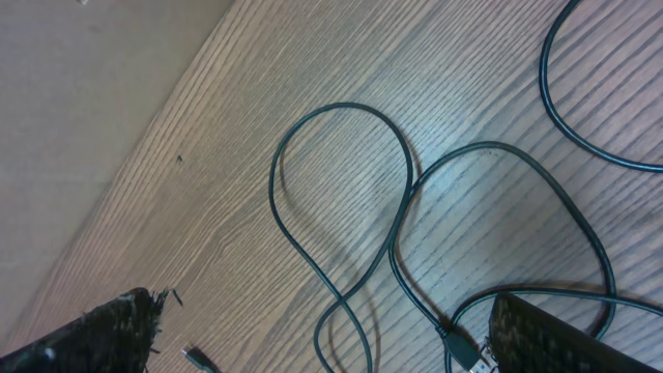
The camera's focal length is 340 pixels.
* **the surface at <361, 47> z-depth:** 285 millimetres
* **the surface at <277, 351> depth (from camera):** 318 millimetres
* **distance between the surface at <277, 351> and the surface at <327, 290>:** 84 millimetres
* **the surface at <246, 153> depth (from camera):** 332 millimetres
* **camera range to the surface at <327, 290>:** 297 millimetres
